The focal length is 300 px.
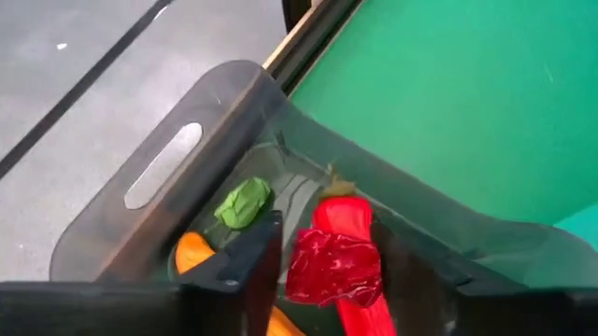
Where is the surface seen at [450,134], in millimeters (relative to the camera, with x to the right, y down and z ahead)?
(104, -25, 210)

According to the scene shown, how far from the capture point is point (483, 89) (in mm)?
219

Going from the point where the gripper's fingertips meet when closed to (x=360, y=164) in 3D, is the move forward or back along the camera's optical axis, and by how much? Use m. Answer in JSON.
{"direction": "forward", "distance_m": 0.091}

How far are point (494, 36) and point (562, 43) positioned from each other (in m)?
0.047

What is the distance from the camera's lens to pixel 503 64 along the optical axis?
224 mm

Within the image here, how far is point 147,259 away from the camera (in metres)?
0.178

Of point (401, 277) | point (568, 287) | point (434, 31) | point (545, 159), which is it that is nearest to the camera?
point (401, 277)

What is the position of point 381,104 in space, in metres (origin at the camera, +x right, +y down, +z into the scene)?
(0.059, -0.050, 0.223)

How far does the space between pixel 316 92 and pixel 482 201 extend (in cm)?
13.6

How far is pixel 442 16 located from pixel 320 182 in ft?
0.570

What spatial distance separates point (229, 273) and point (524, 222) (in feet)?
0.623

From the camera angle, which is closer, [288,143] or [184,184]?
[184,184]

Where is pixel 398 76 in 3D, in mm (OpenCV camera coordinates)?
(74, -73, 230)

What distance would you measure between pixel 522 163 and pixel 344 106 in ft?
0.408

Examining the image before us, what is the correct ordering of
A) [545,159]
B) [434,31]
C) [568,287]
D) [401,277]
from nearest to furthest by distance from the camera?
1. [401,277]
2. [568,287]
3. [545,159]
4. [434,31]

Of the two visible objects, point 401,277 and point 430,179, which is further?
point 430,179

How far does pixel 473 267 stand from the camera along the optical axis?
0.217 ft

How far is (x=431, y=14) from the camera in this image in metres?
0.246

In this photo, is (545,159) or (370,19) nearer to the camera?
(545,159)

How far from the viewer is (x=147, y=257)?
0.178m

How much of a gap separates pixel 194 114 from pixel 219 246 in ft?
0.267

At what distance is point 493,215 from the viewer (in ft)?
0.616

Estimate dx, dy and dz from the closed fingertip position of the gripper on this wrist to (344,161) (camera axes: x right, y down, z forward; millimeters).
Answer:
(18, -26, 93)

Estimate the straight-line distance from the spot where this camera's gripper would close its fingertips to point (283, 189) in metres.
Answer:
0.096

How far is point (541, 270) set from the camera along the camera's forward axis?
173mm

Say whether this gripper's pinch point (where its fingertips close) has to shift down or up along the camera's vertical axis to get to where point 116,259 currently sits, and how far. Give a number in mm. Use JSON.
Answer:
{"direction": "down", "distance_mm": 28}

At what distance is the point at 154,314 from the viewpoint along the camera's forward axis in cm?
3.5
